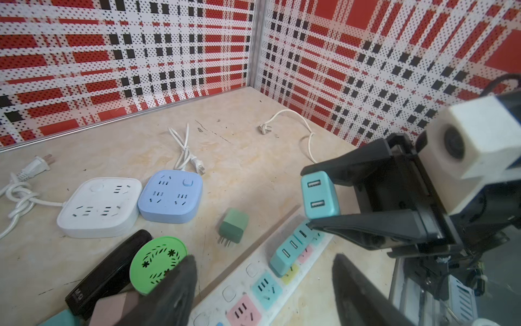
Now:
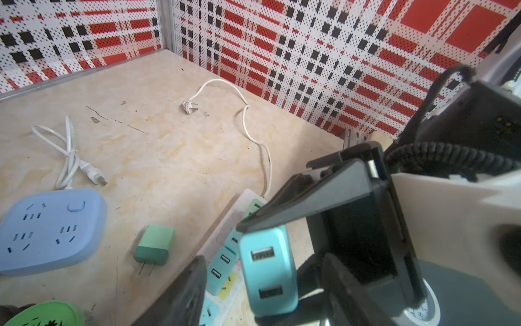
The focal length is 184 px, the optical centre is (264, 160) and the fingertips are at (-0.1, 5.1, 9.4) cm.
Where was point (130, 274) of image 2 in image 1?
[214, 242]
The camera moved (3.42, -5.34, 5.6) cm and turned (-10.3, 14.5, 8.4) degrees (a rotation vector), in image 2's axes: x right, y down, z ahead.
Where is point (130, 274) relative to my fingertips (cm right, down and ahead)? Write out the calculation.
Same point in image 1: (214, 242)
Lens distortion: small
Without the rotation = (214, 242) rotated by (10.3, -14.5, -8.4) degrees = (176, 221)
Disparity in y = 221 − 274 = -53 px
Pixels from centre = 221 − 160 = 61 px
Depth = (focal length × move down − pixels from centre × move ahead) / disparity = (184 × (-5.34) − 61 × 5.6) / (-53) = (-982.56 − 341.6) / (-53) = -1324.16 / (-53) = 25.0 cm
Right of the camera ≈ -18.3 cm
Down from the camera ≈ 14.5 cm
Offset = (right, down, depth) − fingertips = (-18.3, 14.5, 25.0) − (-0.1, 5.1, 9.4) = (-18.2, 9.4, 15.6) cm
If I closed now, would that point be between the fingertips? no
